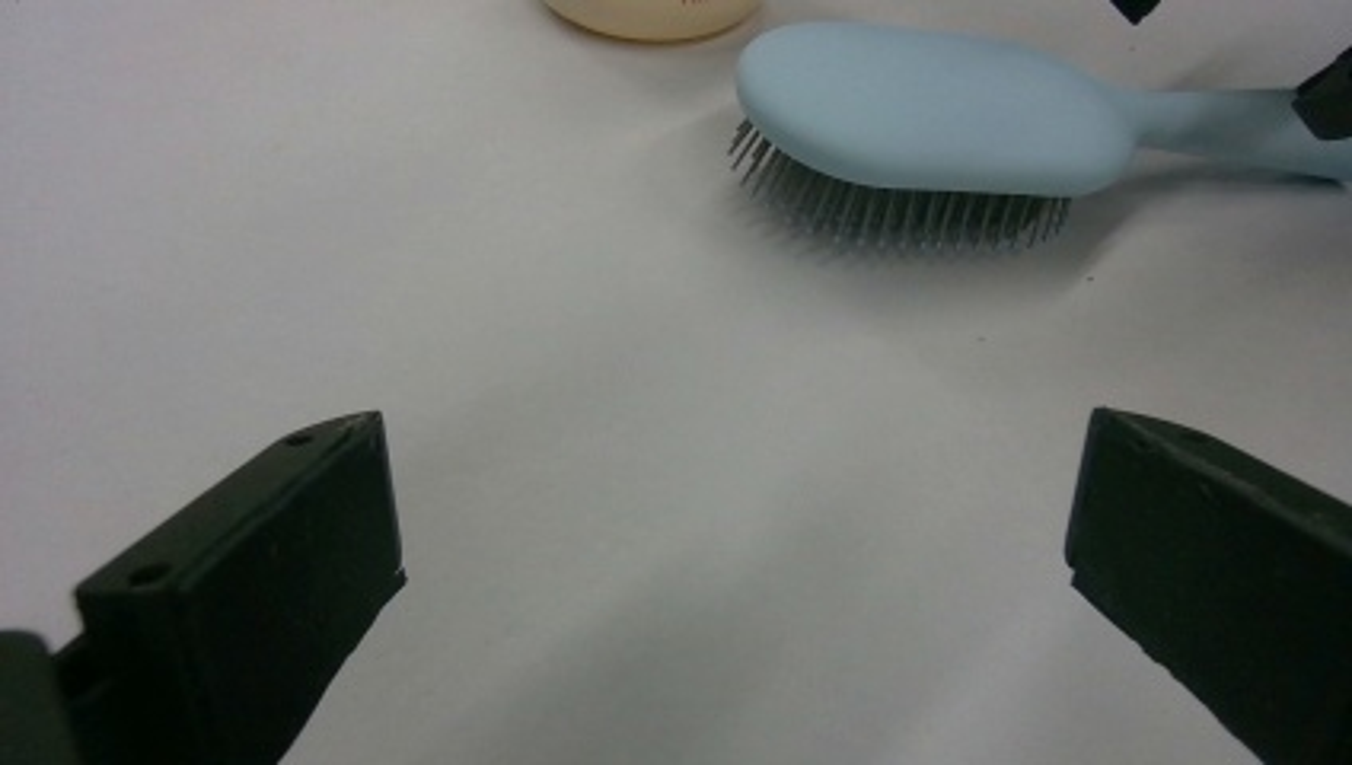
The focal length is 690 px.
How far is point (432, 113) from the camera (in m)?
0.237
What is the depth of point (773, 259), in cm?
20.5
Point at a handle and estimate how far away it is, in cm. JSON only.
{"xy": [1235, 125], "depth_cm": 21.3}
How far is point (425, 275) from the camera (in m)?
0.190
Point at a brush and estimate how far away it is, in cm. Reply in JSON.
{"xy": [926, 138], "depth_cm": 18.6}
